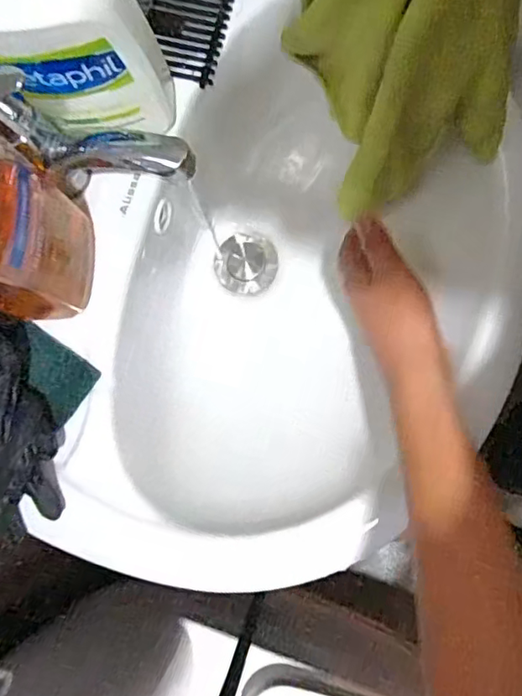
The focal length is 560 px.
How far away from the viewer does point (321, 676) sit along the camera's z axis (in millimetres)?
770

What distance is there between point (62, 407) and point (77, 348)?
4.2 centimetres

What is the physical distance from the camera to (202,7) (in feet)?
1.37

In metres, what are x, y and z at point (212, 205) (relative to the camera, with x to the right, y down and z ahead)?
(-0.044, -0.133, 0.510)

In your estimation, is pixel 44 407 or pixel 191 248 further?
pixel 191 248

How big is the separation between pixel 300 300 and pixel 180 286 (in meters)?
0.11

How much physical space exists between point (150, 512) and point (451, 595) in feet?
0.63

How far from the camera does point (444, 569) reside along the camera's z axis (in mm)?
301

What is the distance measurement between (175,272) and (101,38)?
0.758 ft

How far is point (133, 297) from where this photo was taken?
1.608ft

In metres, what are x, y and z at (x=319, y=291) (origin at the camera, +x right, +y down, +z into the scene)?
(0.056, -0.056, 0.527)

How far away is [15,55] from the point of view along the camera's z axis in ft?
0.98

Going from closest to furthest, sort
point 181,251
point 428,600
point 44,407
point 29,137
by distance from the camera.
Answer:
point 428,600
point 29,137
point 44,407
point 181,251

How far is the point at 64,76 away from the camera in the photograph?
12.69 inches

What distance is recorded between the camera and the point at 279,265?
52.6 centimetres

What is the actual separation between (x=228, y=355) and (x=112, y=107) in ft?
0.75

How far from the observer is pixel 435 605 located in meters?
0.29

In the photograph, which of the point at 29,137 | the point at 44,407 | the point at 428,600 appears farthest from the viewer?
the point at 44,407

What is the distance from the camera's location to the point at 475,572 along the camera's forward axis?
11.77 inches

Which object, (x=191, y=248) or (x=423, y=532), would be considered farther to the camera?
(x=191, y=248)

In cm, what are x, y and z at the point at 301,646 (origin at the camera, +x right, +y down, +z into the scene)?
(5.8, 39.4, 79.9)

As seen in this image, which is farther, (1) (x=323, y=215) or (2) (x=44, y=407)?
(1) (x=323, y=215)

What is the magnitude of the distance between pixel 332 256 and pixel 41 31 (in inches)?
12.28
